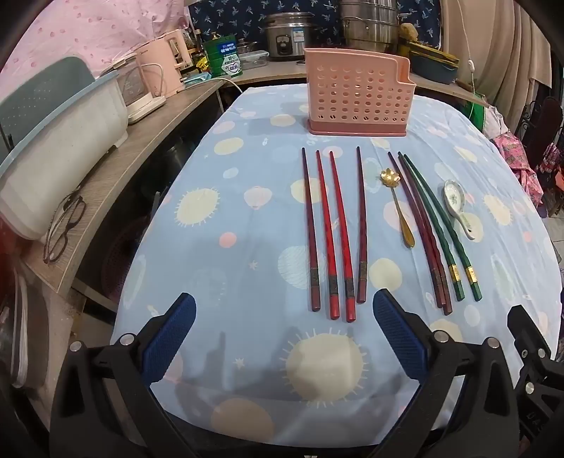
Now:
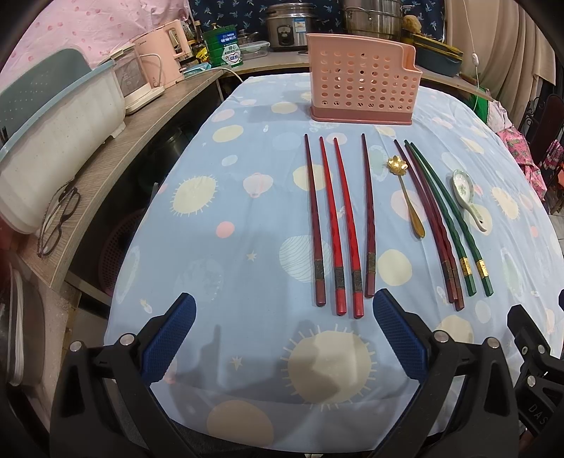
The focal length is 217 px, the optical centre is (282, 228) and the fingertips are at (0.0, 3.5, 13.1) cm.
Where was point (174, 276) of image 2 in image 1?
[180, 284]
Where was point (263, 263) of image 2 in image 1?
[263, 271]
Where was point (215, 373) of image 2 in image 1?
[220, 375]
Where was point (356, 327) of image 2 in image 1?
[349, 330]
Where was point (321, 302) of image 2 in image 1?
[316, 307]
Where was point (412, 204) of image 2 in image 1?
[403, 215]
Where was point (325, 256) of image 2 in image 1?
[320, 265]
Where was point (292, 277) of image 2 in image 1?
[289, 284]
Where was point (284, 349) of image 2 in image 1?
[283, 350]
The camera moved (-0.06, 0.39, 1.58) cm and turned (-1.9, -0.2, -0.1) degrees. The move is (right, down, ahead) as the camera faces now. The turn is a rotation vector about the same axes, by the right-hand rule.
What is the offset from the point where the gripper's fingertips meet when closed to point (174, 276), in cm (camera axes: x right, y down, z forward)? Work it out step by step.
In image 1: (180, 284)
Lens distortion: too large to triangulate
Depth: about 19.0 cm
Right of the camera: about -10.5 cm
Down from the camera: about 4.7 cm
From the fingertips = (right, down, depth) - fingertips = (-10.5, 4.7, 19.0) - (0.0, 3.5, 13.1) = (-10.5, 1.2, 5.9) cm
Between the fingers? no
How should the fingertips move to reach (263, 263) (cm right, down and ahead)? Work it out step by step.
In image 1: (263, 271)
Lens distortion: small
Without the rotation = (263, 271) rotated by (1.9, 0.2, 0.1) degrees = (264, 264)
Shift in x = 264 - 263 = 1 px, too small to triangulate
Depth: about 18.9 cm
Right of the camera = (x - centre x) * depth / focal length = (263 - 282) * 18.9 / 217 = -1.7 cm
Down from the camera = (y - centre y) * depth / focal length = (263 - 228) * 18.9 / 217 = 3.0 cm
From the fingertips = (right, down, depth) - fingertips = (-1.7, 3.0, 18.9) - (0.0, 3.5, 13.1) = (-1.7, -0.5, 5.8) cm
Between the fingers? no
